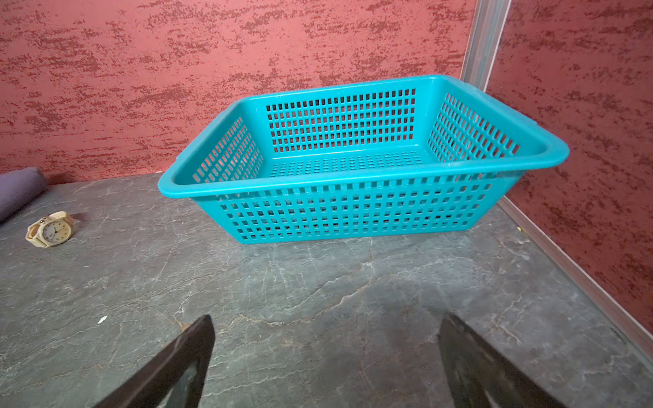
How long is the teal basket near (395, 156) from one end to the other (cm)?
Estimated 34.3 cm.
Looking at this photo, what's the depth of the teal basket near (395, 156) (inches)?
Roughly 15.4 in.
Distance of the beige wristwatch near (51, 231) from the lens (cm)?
31.2 cm from the camera.
